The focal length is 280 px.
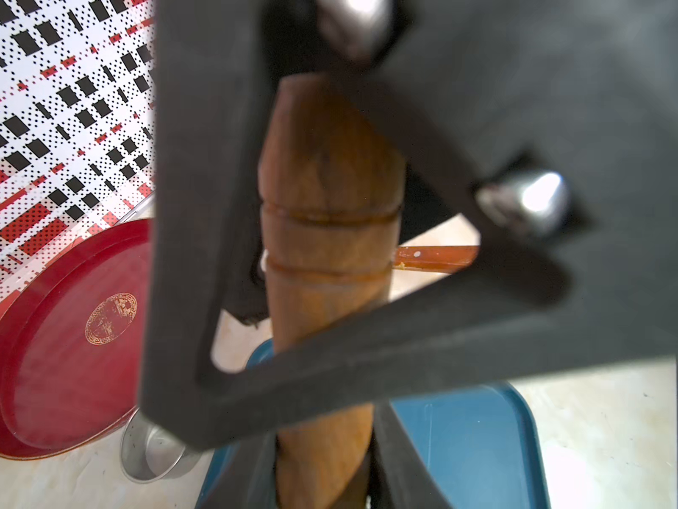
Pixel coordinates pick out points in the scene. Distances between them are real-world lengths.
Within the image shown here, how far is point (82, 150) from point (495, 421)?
2.188 feet

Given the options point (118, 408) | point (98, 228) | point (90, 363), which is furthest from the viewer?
point (98, 228)

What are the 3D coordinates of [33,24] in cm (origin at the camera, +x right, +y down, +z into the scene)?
(-41.2, -28.9, 35.3)

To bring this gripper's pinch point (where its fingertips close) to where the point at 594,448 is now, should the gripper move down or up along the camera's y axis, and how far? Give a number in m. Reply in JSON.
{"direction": "down", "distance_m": 0.098}

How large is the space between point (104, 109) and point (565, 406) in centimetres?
71.7

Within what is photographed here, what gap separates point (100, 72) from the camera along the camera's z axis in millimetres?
431

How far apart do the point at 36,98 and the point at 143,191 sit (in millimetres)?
198

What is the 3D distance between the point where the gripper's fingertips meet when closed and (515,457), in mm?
236

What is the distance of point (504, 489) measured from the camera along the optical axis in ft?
0.765

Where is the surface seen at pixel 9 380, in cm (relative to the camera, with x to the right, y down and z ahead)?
(-41.1, 14.7, 32.9)

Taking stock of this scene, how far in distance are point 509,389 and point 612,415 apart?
3.18 inches

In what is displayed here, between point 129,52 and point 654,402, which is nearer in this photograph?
point 654,402

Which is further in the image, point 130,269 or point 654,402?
point 130,269

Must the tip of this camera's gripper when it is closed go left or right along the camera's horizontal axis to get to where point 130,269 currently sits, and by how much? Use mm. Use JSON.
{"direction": "left", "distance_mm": 312}

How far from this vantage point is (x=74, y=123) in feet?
1.398

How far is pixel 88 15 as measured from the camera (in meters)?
0.395

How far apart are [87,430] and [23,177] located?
36.6 cm

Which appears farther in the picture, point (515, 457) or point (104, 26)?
point (104, 26)

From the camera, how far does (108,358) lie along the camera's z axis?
1.094ft

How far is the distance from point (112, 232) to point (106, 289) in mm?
94

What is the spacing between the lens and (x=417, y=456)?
0.231 feet

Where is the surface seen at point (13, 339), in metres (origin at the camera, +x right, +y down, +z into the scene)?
(-0.442, 0.107, 0.357)

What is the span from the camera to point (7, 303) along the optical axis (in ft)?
1.380

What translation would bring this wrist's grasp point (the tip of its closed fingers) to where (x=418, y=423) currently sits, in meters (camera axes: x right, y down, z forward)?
(0.077, 0.093, 0.168)

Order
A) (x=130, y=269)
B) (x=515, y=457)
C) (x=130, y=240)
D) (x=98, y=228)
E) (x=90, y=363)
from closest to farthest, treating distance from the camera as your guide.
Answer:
(x=515, y=457) < (x=90, y=363) < (x=130, y=269) < (x=130, y=240) < (x=98, y=228)

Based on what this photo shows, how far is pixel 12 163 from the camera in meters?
0.379

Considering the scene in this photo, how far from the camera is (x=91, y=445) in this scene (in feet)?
0.930
